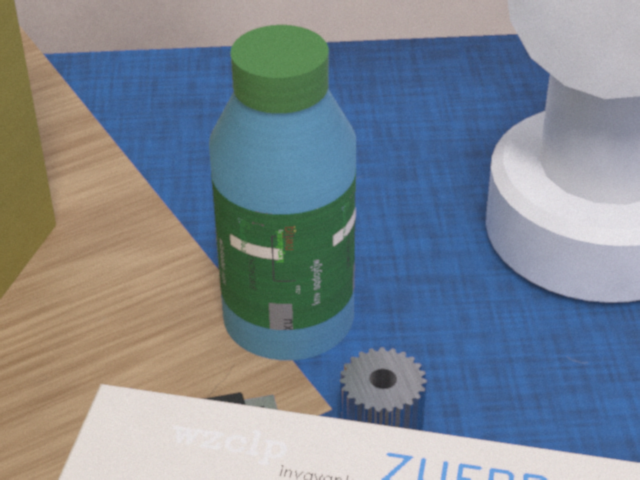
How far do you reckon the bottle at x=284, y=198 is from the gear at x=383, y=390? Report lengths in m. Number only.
0.069

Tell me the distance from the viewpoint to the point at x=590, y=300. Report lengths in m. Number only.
0.466

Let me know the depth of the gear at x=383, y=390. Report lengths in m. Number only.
0.410

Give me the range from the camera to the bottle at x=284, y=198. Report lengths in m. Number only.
0.402

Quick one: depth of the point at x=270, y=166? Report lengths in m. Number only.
0.398

